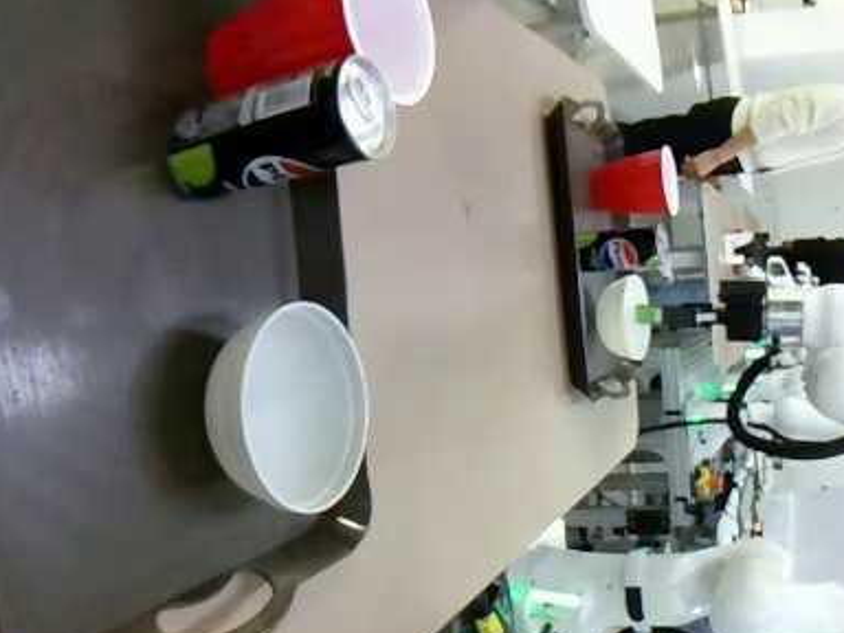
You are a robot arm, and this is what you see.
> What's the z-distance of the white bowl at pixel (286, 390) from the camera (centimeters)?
About 47.1 cm.
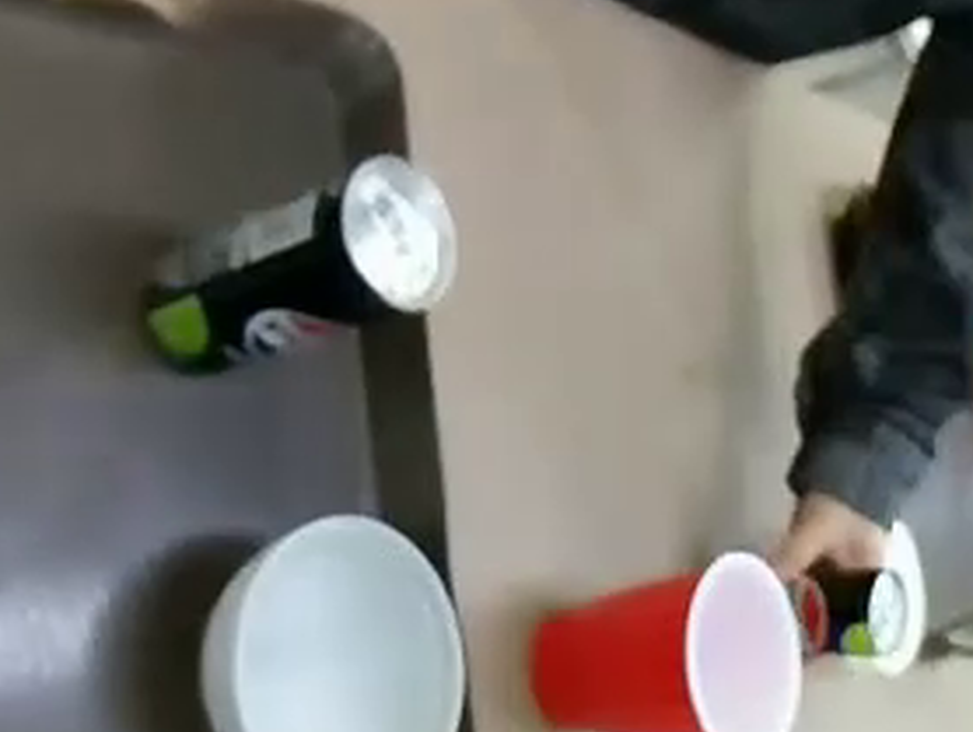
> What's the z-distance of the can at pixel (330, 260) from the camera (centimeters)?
About 40.9 cm.
